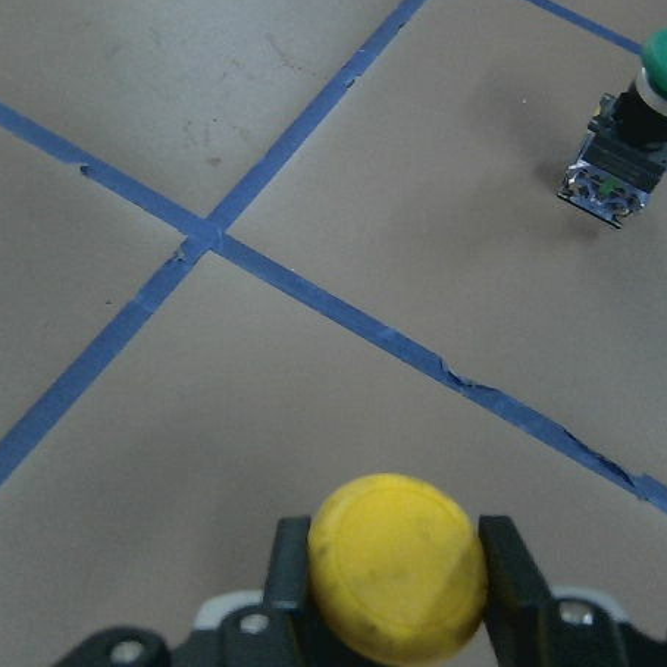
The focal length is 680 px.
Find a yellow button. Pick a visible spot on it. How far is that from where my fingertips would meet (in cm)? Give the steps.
Where the fingertips would meet: pixel (394, 560), depth ~ 16.0 cm
Yellow button: pixel (394, 548), depth ~ 13.8 cm
Forward = object depth - fingertip depth = 13.8 - 16.0 = -2.2 cm
Right of the fingertips ~ -0.2 cm
Down from the fingertips ~ -1.0 cm
Total distance = sqrt(forward**2 + right**2 + down**2) = sqrt((-2.2)**2 + (-0.2)**2 + (-1.0)**2) = 2.4 cm
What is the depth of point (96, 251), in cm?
26.0
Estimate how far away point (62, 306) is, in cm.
24.7
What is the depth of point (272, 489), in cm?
22.6
